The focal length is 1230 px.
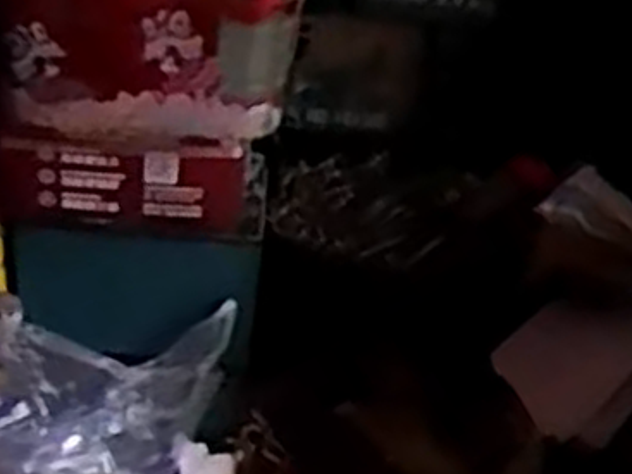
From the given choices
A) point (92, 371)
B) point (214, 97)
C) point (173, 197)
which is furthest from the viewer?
point (92, 371)

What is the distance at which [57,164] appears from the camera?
1001mm

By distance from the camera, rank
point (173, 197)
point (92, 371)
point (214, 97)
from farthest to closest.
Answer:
point (92, 371) > point (173, 197) > point (214, 97)

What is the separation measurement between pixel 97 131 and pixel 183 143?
0.073 m

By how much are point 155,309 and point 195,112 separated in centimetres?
24.5

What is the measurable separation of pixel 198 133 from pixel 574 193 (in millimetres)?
419

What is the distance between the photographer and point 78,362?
112.7cm

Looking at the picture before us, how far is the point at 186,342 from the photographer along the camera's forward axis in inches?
44.20

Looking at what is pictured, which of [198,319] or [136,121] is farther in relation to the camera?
[198,319]

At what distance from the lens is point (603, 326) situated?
1141mm

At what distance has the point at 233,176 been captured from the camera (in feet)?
3.424

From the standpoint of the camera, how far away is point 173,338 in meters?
1.133

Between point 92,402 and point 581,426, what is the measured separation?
44.9cm

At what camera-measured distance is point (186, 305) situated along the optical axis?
1115 millimetres

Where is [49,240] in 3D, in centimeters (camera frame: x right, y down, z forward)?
(-23.2, 0.3, 106.2)

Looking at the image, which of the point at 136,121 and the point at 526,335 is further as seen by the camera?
the point at 526,335

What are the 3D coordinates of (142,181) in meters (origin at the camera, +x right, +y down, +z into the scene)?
(-0.143, -0.045, 1.008)

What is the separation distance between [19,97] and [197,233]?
8.28 inches

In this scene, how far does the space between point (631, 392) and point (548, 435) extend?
8.8 centimetres

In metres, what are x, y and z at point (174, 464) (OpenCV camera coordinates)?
(-0.136, 0.219, 1.176)

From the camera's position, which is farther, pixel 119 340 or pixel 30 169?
pixel 119 340

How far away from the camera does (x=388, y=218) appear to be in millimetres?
1285

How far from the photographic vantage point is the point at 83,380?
1132 mm
